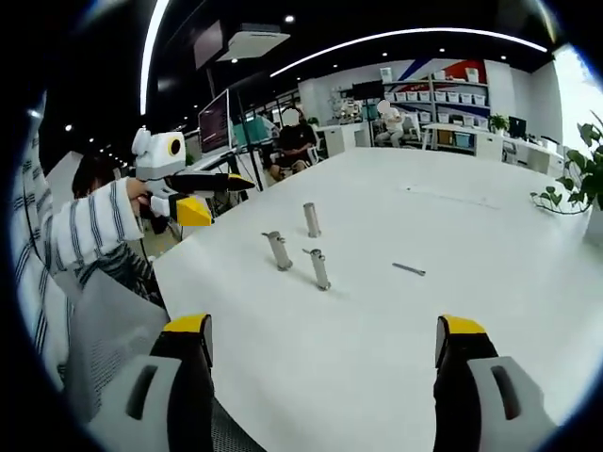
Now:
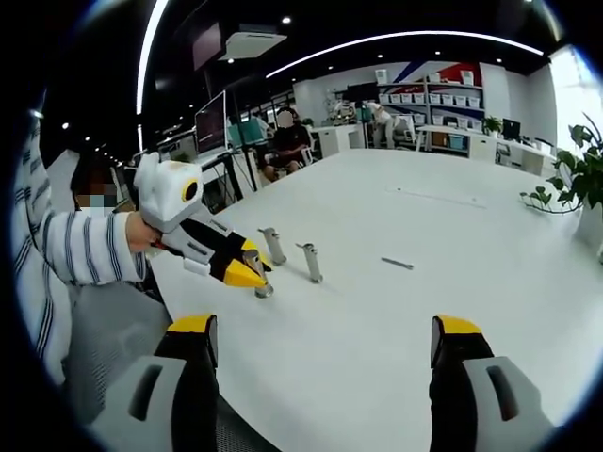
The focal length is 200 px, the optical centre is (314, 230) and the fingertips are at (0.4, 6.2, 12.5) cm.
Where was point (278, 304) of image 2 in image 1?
[283, 311]
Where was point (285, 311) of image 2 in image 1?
[291, 317]
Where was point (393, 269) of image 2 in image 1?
[403, 274]
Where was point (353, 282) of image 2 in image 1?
[362, 289]
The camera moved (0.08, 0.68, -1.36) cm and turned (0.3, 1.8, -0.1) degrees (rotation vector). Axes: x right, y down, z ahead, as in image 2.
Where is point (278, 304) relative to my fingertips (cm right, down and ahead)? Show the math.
Same point in image 1: (283, 311)
Lens distortion: small
Corrected for the turn = (283, 311) rotated by (-0.3, -1.8, 0.1) degrees = (276, 313)
Disparity in y = 313 - 304 = 9 px, too small to triangulate
Depth ≈ 26.2 cm
Right of the camera ≈ -5.0 cm
Down from the camera ≈ 10.4 cm
Offset = (right, down, depth) - fingertips = (-5.0, 10.4, 26.2) - (0.4, 6.2, 12.5) = (-5.4, 4.2, 13.7) cm
Would closing now pinch that exact spot? no
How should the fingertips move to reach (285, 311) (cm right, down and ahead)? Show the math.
Same point in image 1: (291, 317)
Lens distortion: small
Corrected for the turn = (291, 317) rotated by (-0.3, -1.8, 0.1) degrees = (284, 319)
Disparity in y = 319 - 311 = 8 px, too small to triangulate
Depth ≈ 25.1 cm
Right of the camera ≈ -3.8 cm
Down from the camera ≈ 10.9 cm
Offset = (right, down, depth) - fingertips = (-3.8, 10.9, 25.1) - (0.4, 6.2, 12.5) = (-4.2, 4.7, 12.6) cm
Would closing now pinch that exact spot? no
